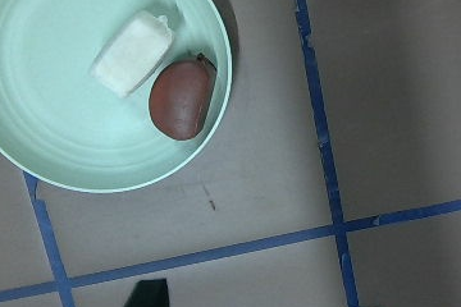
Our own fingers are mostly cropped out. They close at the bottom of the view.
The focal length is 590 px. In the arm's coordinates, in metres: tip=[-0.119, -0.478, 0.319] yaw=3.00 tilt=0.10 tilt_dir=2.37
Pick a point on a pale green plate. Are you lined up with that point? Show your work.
Pale green plate: pixel (50, 4)
Going straight down, the gripper lands at: (284, 81)
Error right in the image ≈ -0.176 m
Error up in the image ≈ 0.068 m
Image right, in the arm's axes = (cos(yaw), sin(yaw)) = (cos(3.00), sin(3.00)) = (-0.990, 0.141)
Image up, in the arm's axes = (-sin(yaw), cos(yaw)) = (-0.141, -0.990)
Move = error right × image right + error up × image up = -0.176 × (-0.990, 0.141) + 0.068 × (-0.141, -0.990) = (0.165, -0.092) m
Target = tip + move = (-0.119, -0.478) + (0.165, -0.092) = (0.046, -0.570) m
Length of the move = √(0.165² + (-0.092)²) = 0.189 m
Lined up (within 0.02 m)? 0.189 ≥ 0.02, so no
